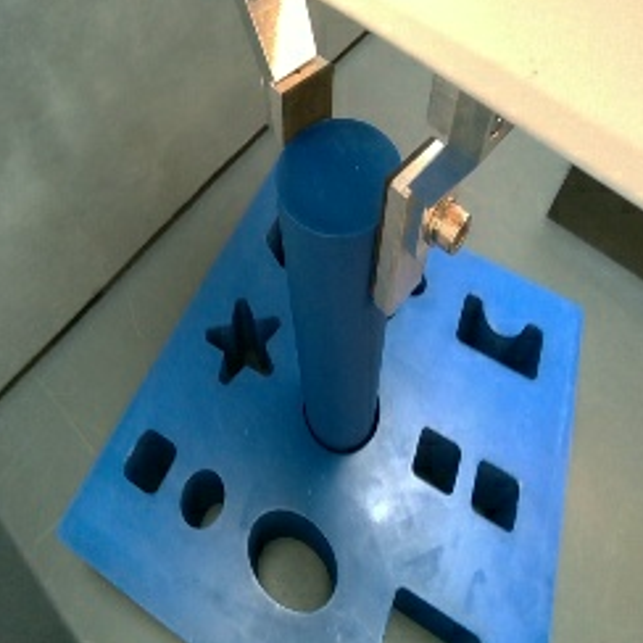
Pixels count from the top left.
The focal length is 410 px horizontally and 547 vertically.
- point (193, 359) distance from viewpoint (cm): 24.5
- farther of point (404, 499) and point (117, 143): point (117, 143)
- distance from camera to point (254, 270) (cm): 27.4
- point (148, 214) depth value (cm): 34.1
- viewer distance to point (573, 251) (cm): 35.6
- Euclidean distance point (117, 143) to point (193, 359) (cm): 16.9
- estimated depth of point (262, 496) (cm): 21.2
